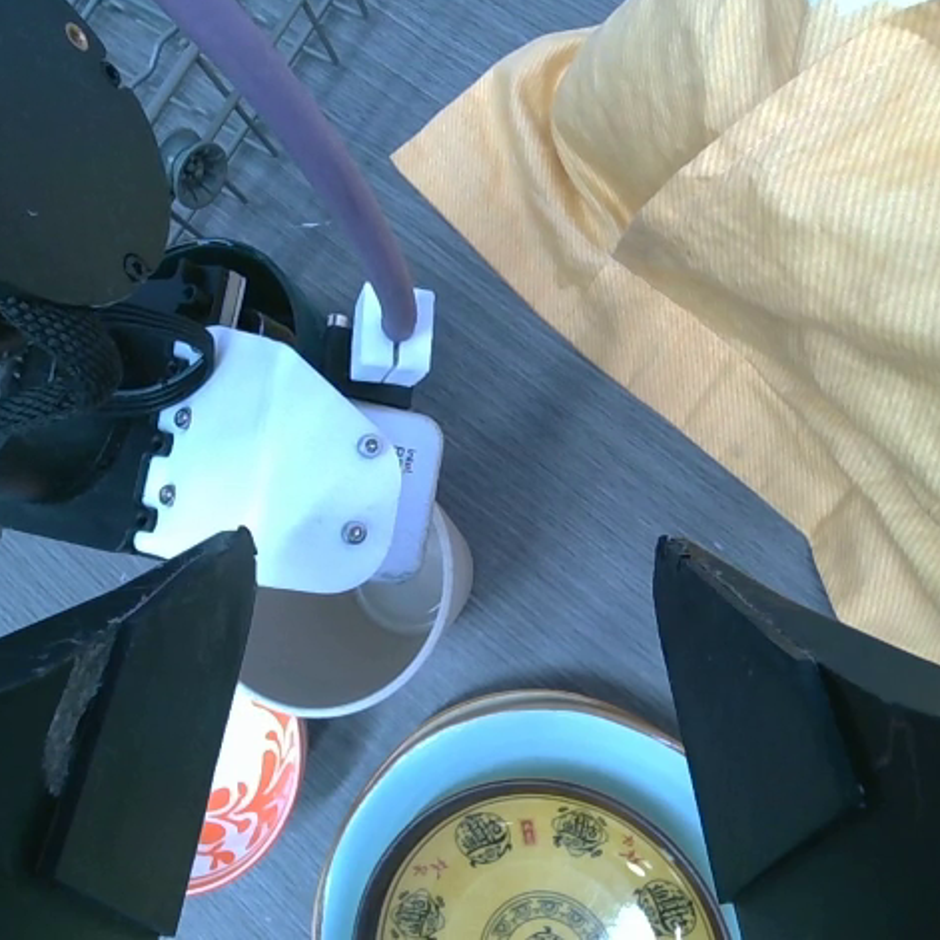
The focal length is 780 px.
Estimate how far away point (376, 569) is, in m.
0.178
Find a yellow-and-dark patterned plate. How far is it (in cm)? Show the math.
Location: (515, 859)
Edges: (382, 860), (685, 860)
Apparent size = 685 - 382 = 303 px
Real size ≈ 12.0 cm
Depth = focal length · real size / apparent size = 780 · 12.0 / 303 = 30.9 cm
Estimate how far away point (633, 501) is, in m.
0.355
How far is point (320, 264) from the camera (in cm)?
39.7
